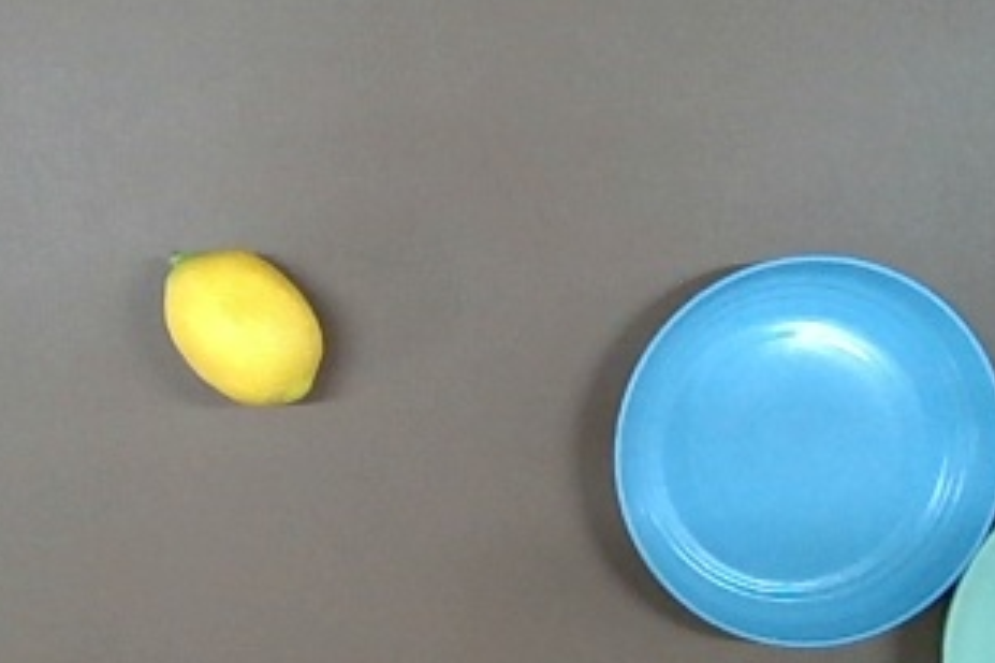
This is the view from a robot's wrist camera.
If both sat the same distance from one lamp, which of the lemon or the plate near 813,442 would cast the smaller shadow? The lemon
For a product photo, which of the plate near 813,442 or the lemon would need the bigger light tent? The plate
